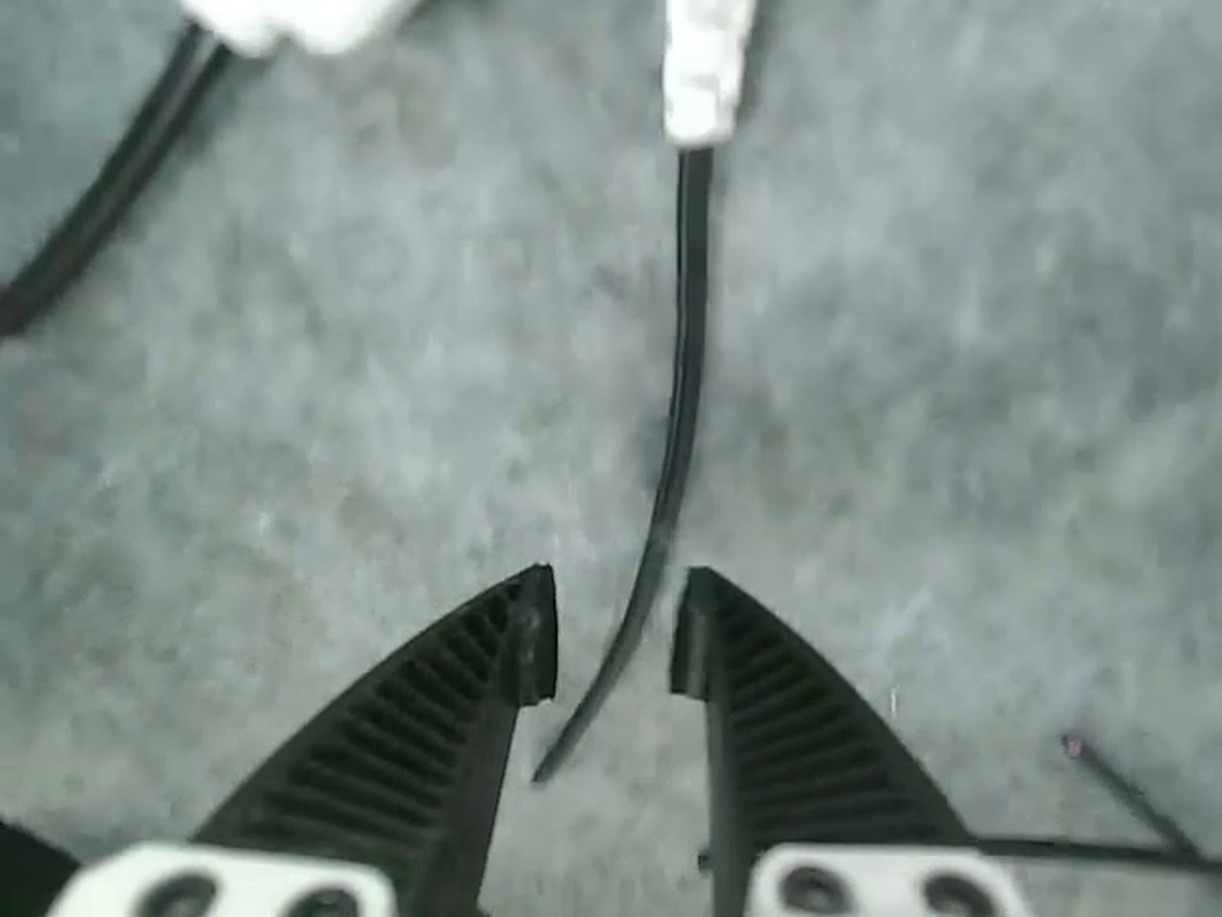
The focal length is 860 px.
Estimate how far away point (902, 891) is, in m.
0.07
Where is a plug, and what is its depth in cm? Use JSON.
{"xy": [701, 79], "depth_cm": 11.1}
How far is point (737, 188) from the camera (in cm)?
12.0
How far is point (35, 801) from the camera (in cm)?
19.6
